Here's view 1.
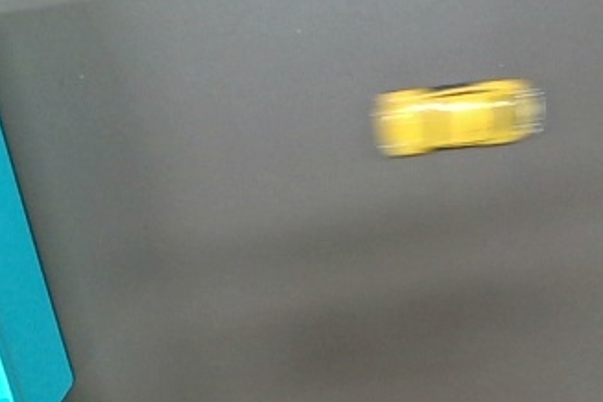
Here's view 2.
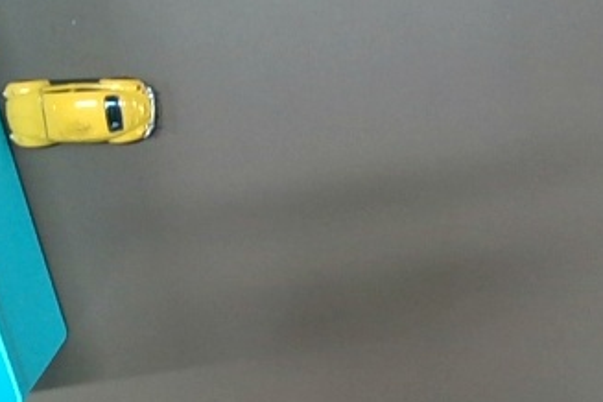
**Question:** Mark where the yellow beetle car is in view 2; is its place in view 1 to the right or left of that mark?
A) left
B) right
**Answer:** B

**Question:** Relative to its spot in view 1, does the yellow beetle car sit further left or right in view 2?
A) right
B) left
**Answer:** B

